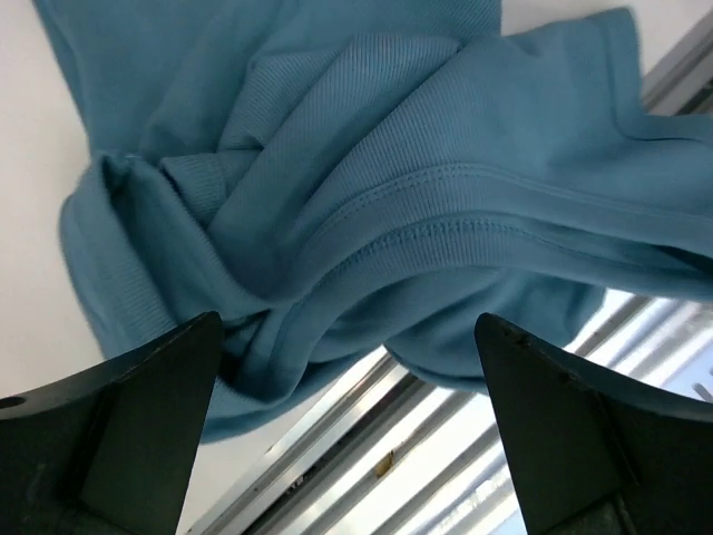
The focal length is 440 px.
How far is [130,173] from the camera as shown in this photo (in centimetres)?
16.3

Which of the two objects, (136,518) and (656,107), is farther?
(656,107)

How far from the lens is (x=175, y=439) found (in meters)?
0.11

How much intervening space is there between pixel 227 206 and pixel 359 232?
5.4 cm

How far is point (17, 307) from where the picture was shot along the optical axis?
0.22 metres

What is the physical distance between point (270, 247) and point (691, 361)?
228mm

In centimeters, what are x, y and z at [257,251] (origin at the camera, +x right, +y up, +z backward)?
(-4.1, 0.8, -17.8)

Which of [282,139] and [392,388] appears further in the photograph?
[392,388]

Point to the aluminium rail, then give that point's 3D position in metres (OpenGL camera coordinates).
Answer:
(368, 447), at (0.006, -0.097, -0.238)

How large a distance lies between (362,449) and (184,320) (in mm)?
124

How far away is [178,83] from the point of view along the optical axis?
183 millimetres

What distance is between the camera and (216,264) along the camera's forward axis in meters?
0.17

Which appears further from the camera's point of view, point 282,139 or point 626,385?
point 282,139

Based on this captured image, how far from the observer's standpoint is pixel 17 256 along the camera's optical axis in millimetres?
215

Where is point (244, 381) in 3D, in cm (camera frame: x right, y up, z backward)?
(-5.1, -5.0, -19.6)

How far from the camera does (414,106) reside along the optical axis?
0.546 ft

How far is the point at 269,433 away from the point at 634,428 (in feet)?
0.66

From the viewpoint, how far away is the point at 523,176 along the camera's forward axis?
0.17 m
